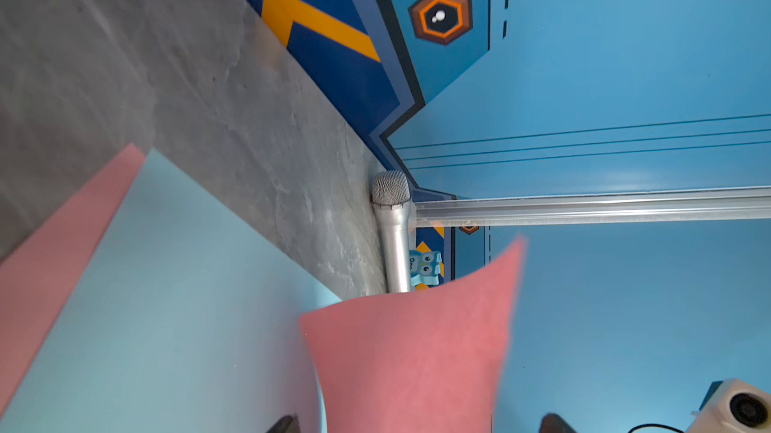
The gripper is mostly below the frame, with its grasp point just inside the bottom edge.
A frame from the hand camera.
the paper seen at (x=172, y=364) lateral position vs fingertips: 11.2 cm left
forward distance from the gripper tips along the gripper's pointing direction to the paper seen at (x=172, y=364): 3.9 cm
